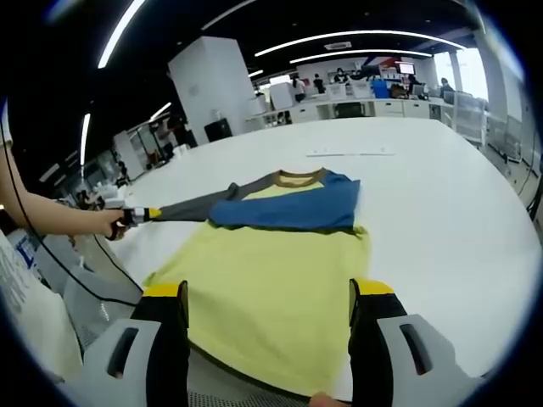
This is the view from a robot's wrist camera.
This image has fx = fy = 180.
From the look of it, the spot at pixel (316, 271) is 223 millimeters from the camera.
The yellow-and-blue shirt seen at (281, 254) appears at a camera distance of 266 millimeters.
The vector from the spot at pixel (245, 97) to the yellow-and-blue shirt seen at (281, 254) has a length of 3410 millimeters.
Measured from the camera, the closer of the spot at pixel (333, 86) and the spot at pixel (245, 97) is the spot at pixel (333, 86).
In the comparison between the spot at pixel (370, 92) and the spot at pixel (264, 303), the closer to the camera is the spot at pixel (264, 303).
